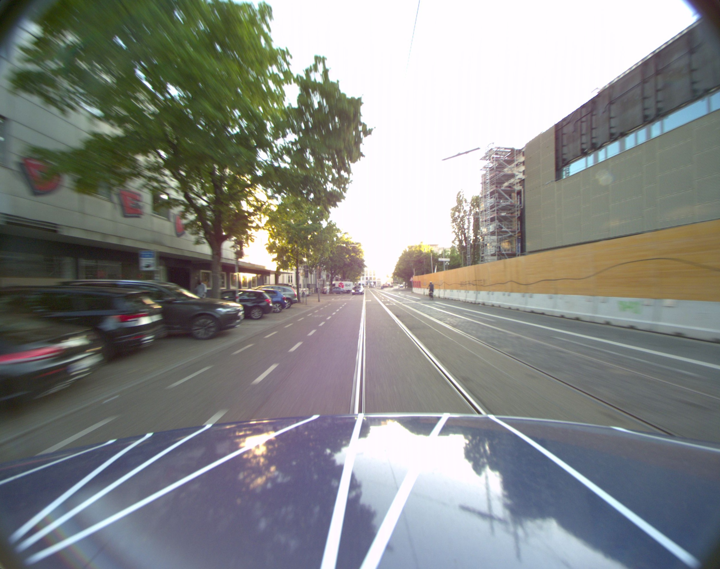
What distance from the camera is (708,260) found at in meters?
6.34

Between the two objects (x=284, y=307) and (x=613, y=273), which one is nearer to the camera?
(x=613, y=273)

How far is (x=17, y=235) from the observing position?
6.96 m

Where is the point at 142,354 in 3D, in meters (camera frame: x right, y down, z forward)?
(-5.54, 1.71, 6.41)

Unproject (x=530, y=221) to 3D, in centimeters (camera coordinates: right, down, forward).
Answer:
(2147, -829, 3204)

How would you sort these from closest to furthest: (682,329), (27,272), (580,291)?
(682,329)
(580,291)
(27,272)

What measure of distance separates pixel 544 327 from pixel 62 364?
1252 cm

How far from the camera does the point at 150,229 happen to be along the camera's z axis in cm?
1263

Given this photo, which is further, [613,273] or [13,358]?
[613,273]

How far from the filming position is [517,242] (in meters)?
35.6

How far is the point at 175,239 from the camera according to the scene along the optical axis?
14.3 m

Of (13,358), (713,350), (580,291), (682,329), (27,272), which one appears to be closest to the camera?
(13,358)

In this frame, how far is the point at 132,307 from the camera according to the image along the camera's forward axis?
5.55 meters

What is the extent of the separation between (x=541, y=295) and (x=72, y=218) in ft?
65.3

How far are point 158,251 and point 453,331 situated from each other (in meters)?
12.8

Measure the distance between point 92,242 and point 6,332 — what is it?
680 cm

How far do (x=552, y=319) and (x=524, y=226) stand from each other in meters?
27.5

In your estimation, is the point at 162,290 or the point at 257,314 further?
the point at 257,314

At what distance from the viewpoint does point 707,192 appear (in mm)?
17242

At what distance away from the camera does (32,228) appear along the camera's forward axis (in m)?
6.98

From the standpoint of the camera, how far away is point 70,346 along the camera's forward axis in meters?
3.69

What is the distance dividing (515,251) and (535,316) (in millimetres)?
24971

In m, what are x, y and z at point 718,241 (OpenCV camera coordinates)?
(8.67, -1.11, 6.14)
